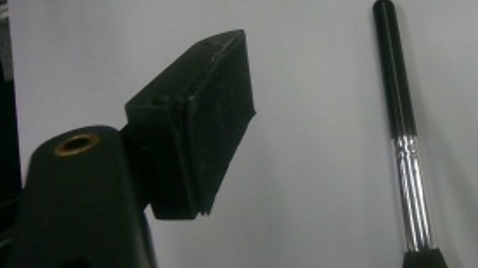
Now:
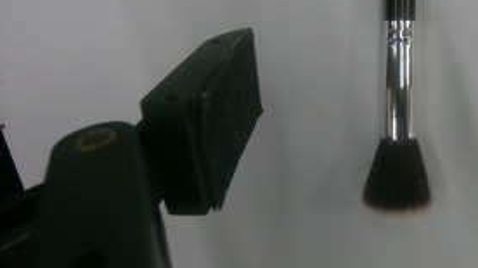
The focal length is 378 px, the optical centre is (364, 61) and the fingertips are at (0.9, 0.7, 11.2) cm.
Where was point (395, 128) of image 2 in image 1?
[415, 239]
